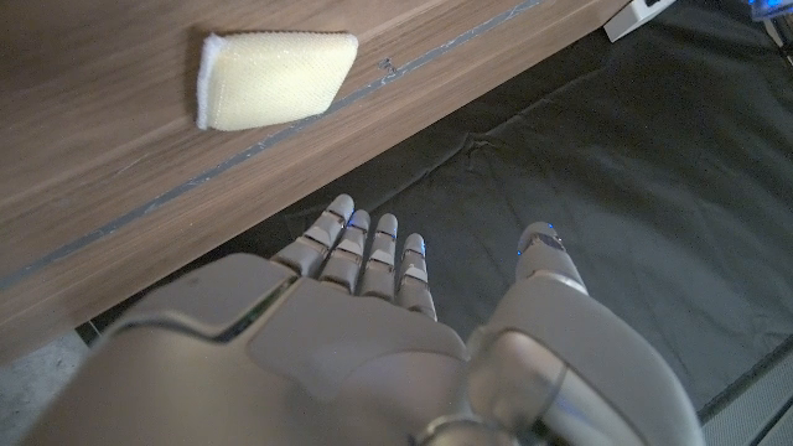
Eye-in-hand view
the sponge @ (275, 77), width
A rough figure will do.
Answer:
Approximately 0.06 m.
depth of the sponge @ (275, 77)
A rough figure will do.
Answer:
0.18 m.
I need the length of the sponge @ (275, 77). A rough figure will do.
Answer:
Approximately 0.10 m.
